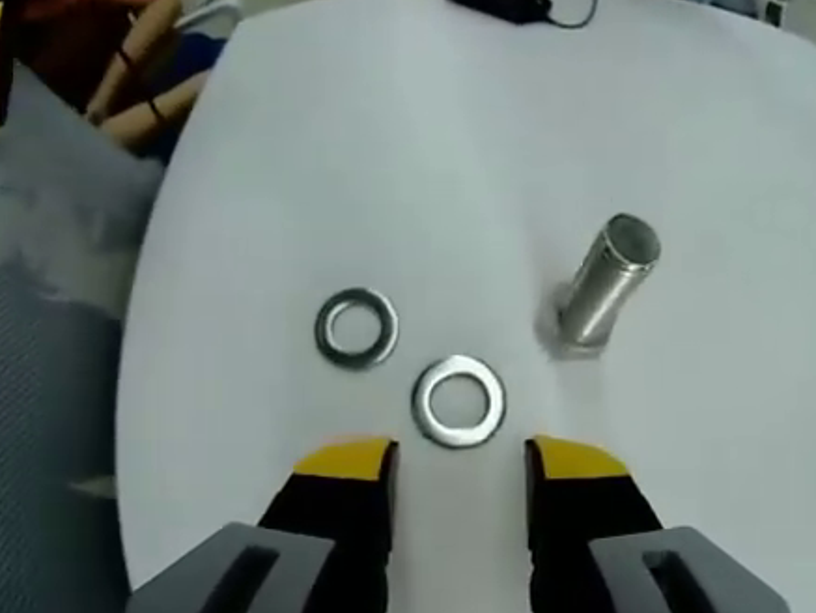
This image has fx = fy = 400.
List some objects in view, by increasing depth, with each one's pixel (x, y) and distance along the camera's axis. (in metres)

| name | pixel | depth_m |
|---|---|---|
| metal washer | [454, 365] | 0.153 |
| metal washer | [368, 298] | 0.168 |

